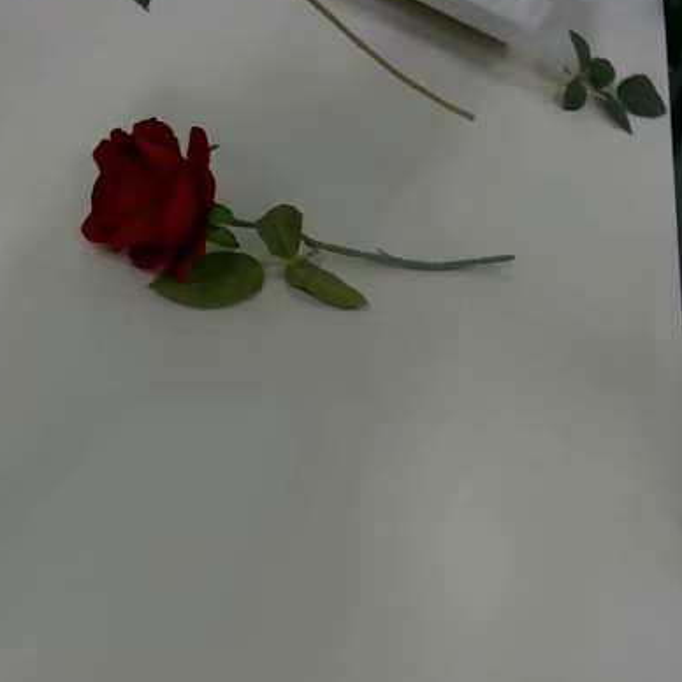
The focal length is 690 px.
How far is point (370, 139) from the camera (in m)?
0.566
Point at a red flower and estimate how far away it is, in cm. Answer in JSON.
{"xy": [143, 195], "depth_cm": 39.1}
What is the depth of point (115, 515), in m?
0.357
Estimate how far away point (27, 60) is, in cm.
49.0
